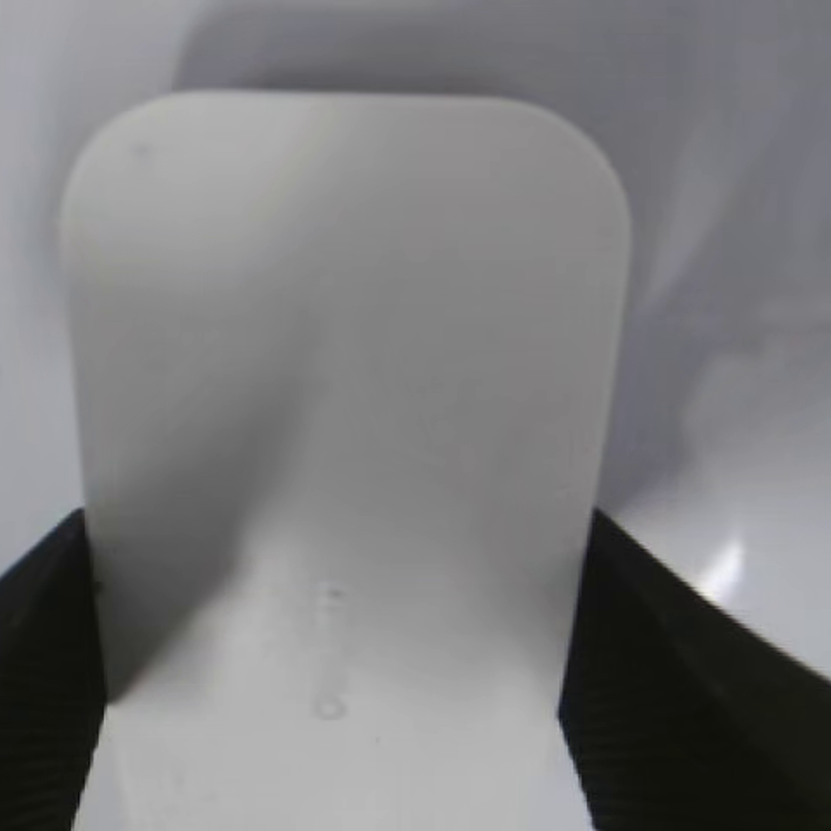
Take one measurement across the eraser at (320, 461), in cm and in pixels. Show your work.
Real span ≈ 5.7 cm
Edge pixels: (85, 461), (599, 461)
Span in pixels = 599 − 85 = 514 px
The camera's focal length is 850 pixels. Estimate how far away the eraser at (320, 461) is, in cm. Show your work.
Depth = focal length × real span / span in pixels = 850 × 5.7 / 514 = 9.4 cm
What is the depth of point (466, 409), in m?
0.091
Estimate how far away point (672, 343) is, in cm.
10.8
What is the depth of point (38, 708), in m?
0.086
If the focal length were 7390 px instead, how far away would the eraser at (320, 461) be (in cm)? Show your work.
Depth = focal length × real span / span in pixels = 7390 × 5.7 / 514 = 82.0 cm
